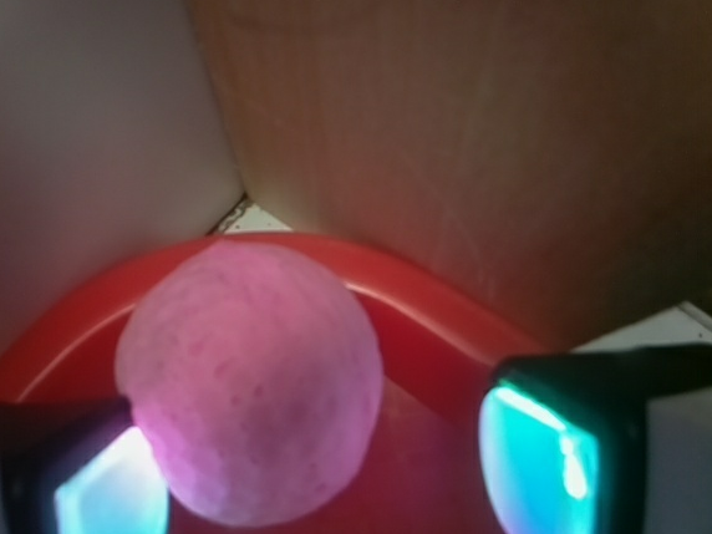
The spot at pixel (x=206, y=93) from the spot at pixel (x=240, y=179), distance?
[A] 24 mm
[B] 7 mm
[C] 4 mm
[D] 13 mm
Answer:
[A] 24 mm
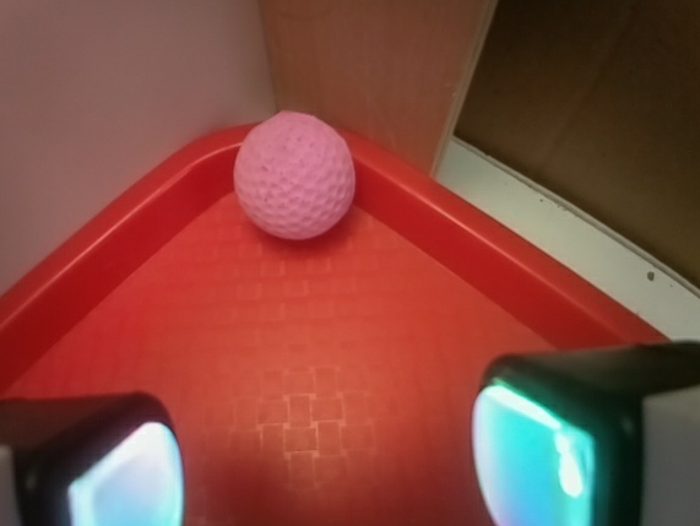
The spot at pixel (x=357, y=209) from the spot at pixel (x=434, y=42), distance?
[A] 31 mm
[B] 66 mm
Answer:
[B] 66 mm
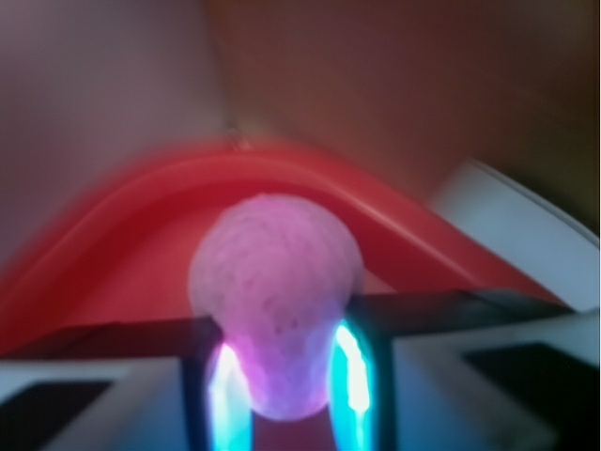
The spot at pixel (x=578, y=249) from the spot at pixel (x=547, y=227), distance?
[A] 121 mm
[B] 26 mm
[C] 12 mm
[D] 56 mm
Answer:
[C] 12 mm
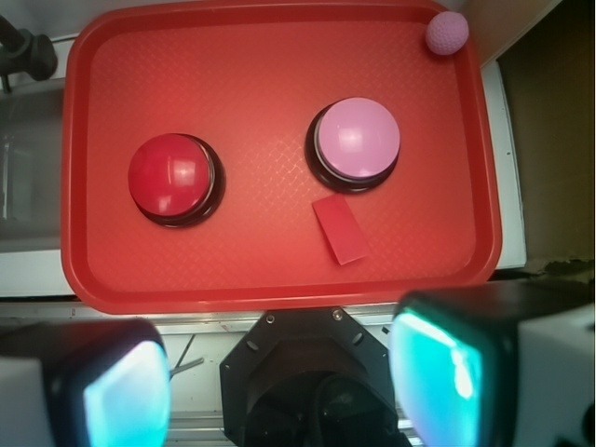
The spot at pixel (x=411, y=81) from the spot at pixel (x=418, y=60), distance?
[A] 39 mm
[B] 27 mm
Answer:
[B] 27 mm
